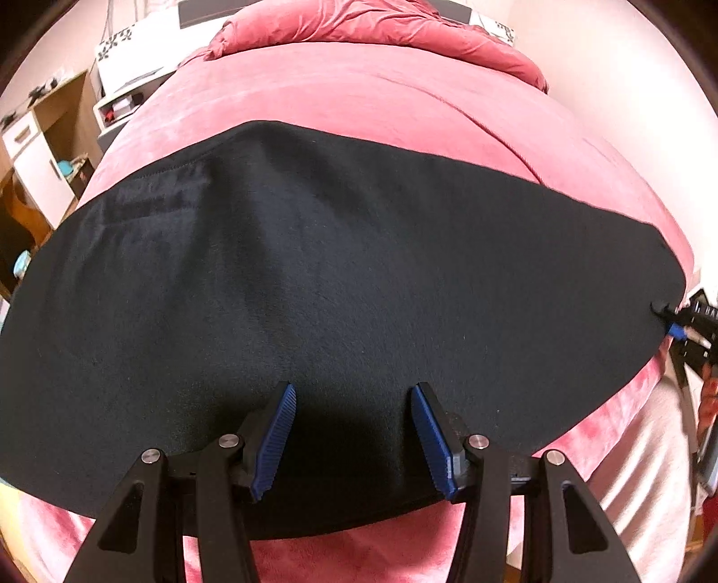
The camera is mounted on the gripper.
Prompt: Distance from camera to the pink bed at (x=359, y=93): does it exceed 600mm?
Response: no

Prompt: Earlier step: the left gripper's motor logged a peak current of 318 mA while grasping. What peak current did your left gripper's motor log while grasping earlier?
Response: The left gripper's motor logged a peak current of 318 mA.

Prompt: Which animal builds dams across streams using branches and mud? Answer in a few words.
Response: The beaver

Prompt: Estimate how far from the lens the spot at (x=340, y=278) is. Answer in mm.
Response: 135mm

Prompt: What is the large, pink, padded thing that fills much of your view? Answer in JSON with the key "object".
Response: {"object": "bed"}

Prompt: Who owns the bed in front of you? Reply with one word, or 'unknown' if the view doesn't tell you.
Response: Unknown

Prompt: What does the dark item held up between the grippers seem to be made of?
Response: It seems to be made of fabric.

